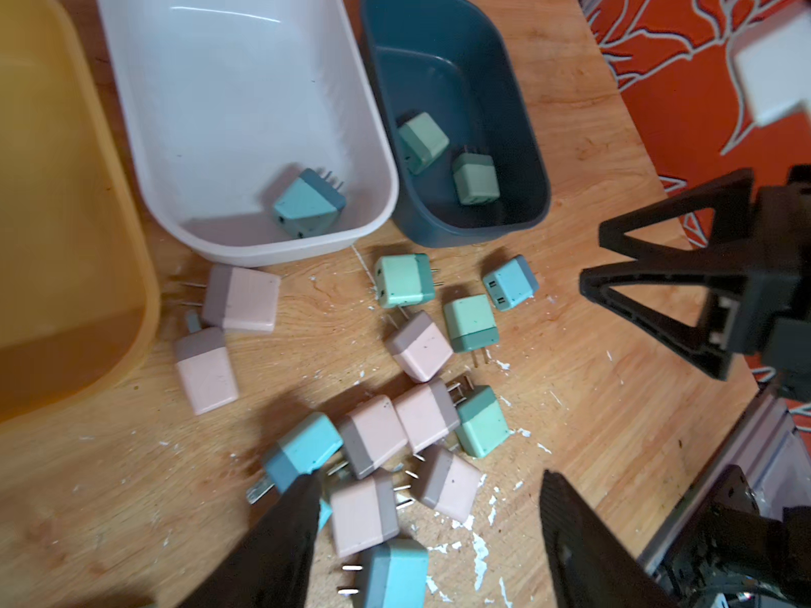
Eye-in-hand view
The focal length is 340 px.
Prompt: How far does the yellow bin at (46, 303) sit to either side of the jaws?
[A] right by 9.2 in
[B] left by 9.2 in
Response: [B]

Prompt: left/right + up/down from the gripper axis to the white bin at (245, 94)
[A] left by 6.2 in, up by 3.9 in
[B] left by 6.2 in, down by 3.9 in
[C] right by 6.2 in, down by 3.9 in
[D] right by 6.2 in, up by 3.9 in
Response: [A]

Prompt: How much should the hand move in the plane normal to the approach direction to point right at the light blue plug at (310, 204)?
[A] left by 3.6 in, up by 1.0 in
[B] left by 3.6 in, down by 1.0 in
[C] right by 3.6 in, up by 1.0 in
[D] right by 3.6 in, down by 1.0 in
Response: [A]

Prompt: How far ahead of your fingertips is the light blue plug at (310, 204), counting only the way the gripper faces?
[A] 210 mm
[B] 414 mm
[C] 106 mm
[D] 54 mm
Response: [A]

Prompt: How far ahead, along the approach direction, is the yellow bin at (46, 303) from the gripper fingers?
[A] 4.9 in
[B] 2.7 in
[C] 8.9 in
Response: [A]

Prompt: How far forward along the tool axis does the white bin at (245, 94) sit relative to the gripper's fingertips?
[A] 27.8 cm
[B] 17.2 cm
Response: [A]

